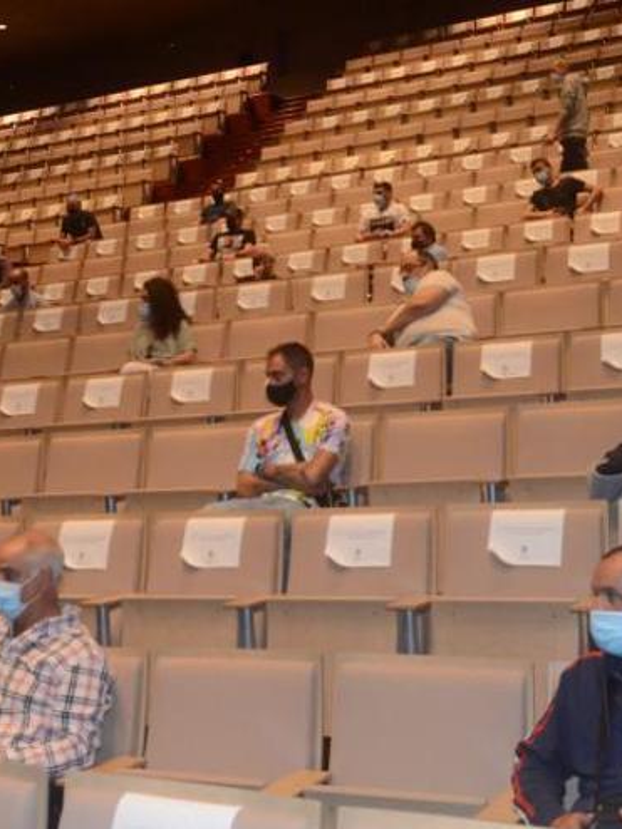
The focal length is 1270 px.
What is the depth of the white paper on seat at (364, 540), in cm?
346.7
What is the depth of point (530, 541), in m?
3.29
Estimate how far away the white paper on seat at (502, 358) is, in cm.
487.1
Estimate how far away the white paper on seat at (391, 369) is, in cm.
507.0
